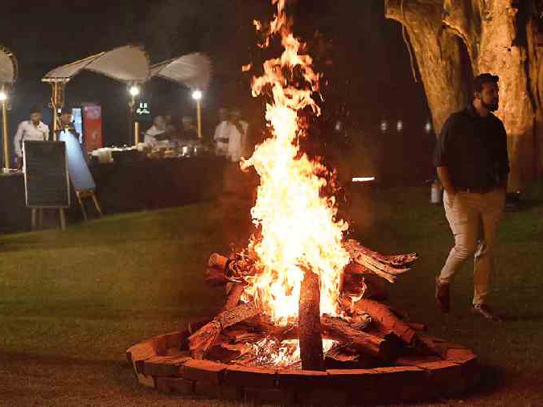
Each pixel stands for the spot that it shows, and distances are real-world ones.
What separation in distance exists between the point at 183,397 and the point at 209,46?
33.7m

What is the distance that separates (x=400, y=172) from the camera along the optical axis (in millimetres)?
29640

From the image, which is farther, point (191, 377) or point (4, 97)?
point (4, 97)

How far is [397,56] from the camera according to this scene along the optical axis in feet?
133

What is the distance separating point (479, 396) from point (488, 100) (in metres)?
2.97

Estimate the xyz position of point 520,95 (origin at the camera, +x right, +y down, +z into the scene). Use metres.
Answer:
(4.55, -1.98, 18.87)

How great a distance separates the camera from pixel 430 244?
1388cm

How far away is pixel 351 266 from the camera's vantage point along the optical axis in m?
7.37

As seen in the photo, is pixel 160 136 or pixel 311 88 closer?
pixel 311 88

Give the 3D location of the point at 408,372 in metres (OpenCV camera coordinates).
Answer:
(0.83, 1.02, 6.22)

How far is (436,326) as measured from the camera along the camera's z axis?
847 cm

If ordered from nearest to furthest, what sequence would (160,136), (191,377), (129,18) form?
(191,377) → (160,136) → (129,18)

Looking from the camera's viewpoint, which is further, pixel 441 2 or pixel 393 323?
pixel 441 2

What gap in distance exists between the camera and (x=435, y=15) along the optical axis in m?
20.8

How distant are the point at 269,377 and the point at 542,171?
14394mm

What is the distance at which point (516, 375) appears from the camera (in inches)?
271

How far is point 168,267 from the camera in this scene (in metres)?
12.3

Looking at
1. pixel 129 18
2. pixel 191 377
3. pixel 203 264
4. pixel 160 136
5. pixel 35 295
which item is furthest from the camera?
pixel 129 18

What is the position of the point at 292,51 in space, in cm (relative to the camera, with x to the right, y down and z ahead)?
(15, -107, 723)

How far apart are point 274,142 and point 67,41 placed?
82.2 ft

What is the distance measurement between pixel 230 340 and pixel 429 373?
54.9 inches

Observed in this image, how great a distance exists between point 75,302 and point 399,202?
11.3 meters

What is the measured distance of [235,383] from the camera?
242 inches
